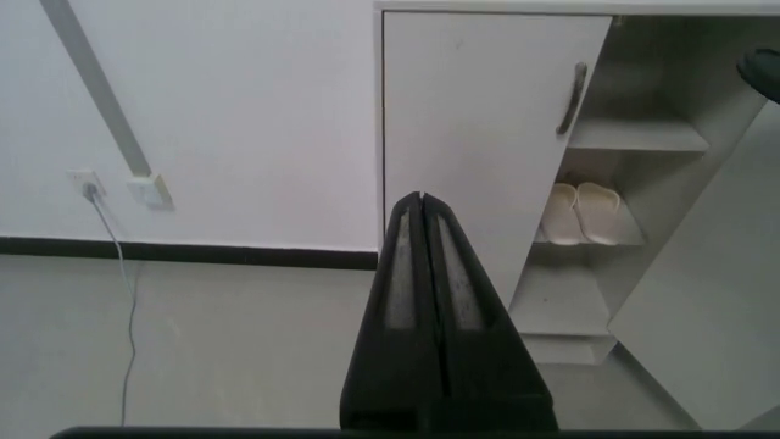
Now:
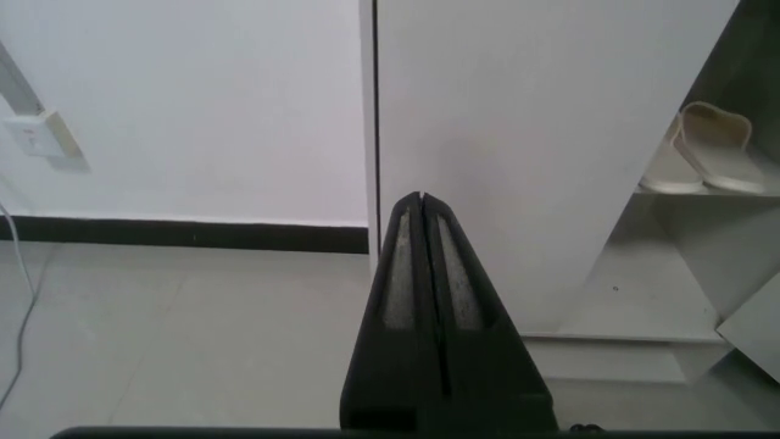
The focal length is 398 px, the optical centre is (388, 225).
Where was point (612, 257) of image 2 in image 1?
[547, 278]
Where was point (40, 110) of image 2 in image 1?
[150, 173]
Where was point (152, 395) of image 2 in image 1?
[229, 371]
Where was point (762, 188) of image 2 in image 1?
[615, 242]
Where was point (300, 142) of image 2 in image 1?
[329, 195]
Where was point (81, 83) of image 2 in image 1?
[181, 157]
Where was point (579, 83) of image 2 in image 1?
[491, 200]
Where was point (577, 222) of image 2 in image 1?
[502, 264]
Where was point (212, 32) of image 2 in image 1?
[275, 130]
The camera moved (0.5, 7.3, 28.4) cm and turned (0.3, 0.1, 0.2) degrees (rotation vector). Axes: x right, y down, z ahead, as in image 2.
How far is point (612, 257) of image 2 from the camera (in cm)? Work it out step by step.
Same point in image 1: (547, 278)
Lens distortion: small
Without the rotation = (547, 278) rotated by (-0.3, -0.1, -0.2) degrees = (546, 280)
Parallax in x = 546 - 612 = -66 px
Pixels from centre = 546 - 388 = 158 px
Depth = (focal length * move right - pixels from centre * move ahead) / parallax = (398 * 0.5 - 158 * 28.4) / (-66) = (199 - 4487.2) / (-66) = -4288.2 / (-66) = 65.0 cm
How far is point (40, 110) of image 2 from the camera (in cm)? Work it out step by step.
Same point in image 1: (150, 173)
Lens distortion: small
Without the rotation = (150, 173) rotated by (-0.3, -0.1, -0.2) degrees = (149, 176)
Parallax in x = 149 - 40 = 109 px
Pixels from centre = 149 - 388 = -239 px
Depth = (focal length * move right - pixels from centre * move ahead) / parallax = (398 * 0.5 - (-239) * 28.4) / 109 = (199 - (-6787.6)) / 109 = 6986.6 / 109 = 64.1 cm
